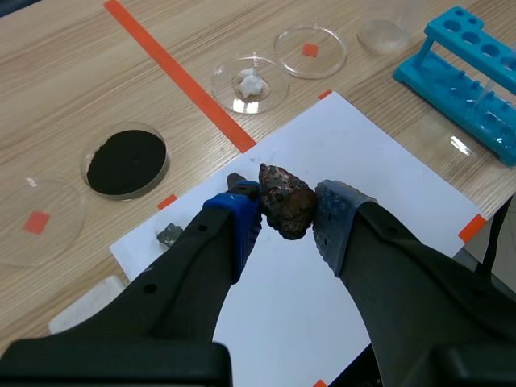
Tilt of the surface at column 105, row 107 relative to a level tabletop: 0 deg
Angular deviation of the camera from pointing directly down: 27 deg
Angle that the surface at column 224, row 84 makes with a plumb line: 89 deg
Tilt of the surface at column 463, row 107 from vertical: 86 deg
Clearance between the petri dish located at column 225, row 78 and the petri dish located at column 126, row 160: 8 centimetres
